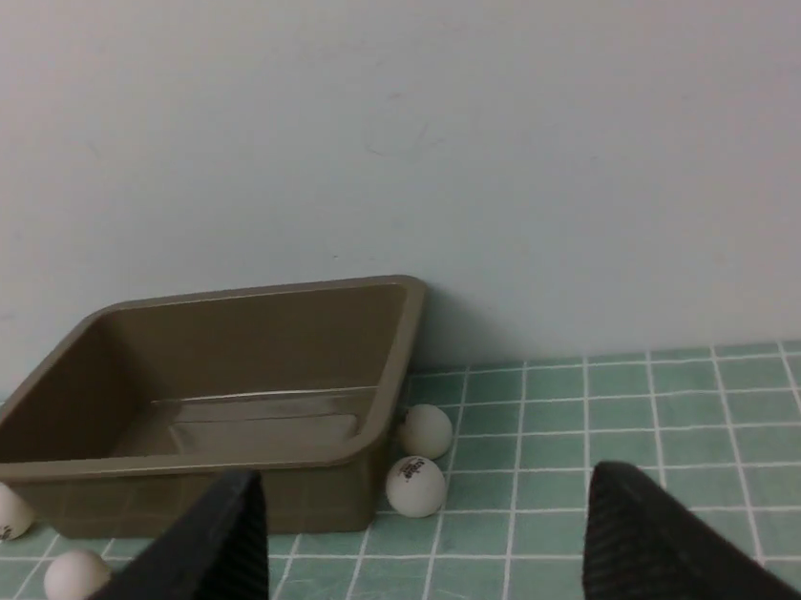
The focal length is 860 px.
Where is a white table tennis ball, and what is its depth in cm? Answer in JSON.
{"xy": [416, 486], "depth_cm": 56.0}
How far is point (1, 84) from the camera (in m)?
0.67
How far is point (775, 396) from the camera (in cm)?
61.1
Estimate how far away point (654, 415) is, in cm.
62.2
